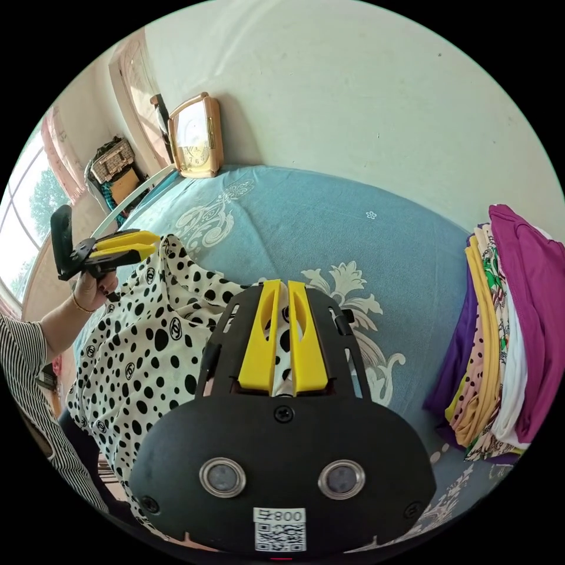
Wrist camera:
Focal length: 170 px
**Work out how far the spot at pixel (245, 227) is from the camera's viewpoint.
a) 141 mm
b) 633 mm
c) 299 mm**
c)

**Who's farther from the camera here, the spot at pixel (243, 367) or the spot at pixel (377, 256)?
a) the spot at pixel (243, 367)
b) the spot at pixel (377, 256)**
b)

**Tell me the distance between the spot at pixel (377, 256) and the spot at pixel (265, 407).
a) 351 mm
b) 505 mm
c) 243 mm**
c)

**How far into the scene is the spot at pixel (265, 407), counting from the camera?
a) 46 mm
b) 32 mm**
a)

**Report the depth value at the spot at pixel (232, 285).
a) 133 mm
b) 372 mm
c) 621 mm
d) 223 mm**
d)

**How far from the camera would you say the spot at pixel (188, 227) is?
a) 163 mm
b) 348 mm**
b)

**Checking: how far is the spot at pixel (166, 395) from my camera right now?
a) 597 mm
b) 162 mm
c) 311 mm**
b)

